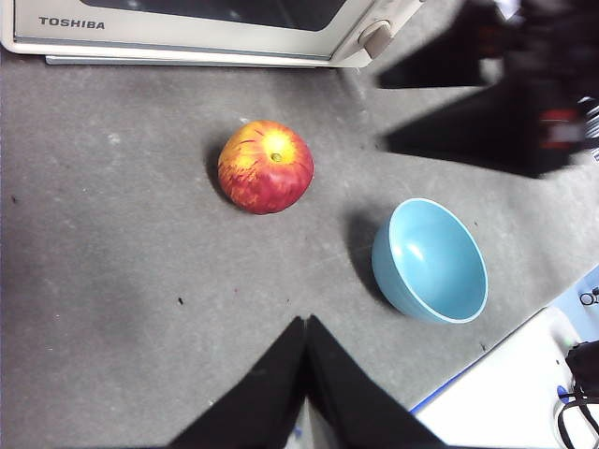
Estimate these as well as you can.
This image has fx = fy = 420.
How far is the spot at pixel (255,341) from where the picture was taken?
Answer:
32.3 cm.
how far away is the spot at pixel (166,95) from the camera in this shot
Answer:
37.7 cm.
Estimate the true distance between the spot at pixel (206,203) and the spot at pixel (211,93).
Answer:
12.2 cm.
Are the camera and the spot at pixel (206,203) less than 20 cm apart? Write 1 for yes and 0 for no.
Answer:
0
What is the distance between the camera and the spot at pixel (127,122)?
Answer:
34.6 cm.
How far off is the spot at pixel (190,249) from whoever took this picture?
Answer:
32.7 cm.
